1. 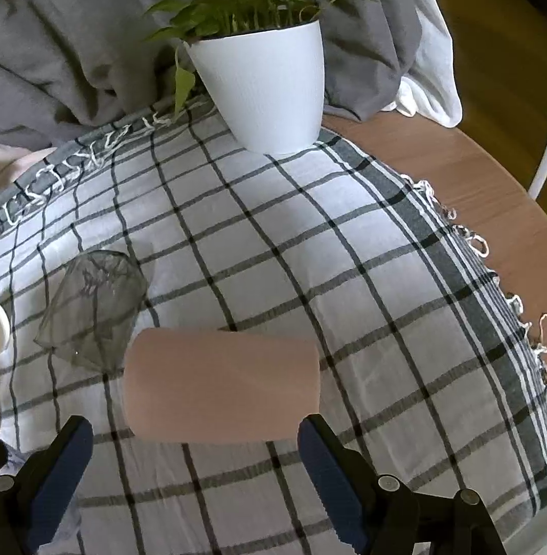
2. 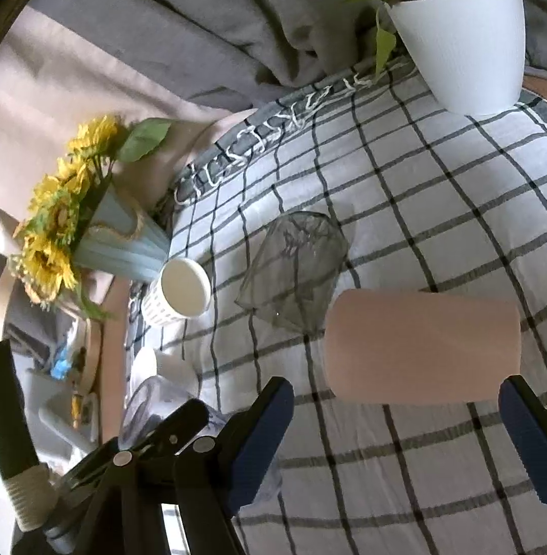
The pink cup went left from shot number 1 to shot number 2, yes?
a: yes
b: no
b

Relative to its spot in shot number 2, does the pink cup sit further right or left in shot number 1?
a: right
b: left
b

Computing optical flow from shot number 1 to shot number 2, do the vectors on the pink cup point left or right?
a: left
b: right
b

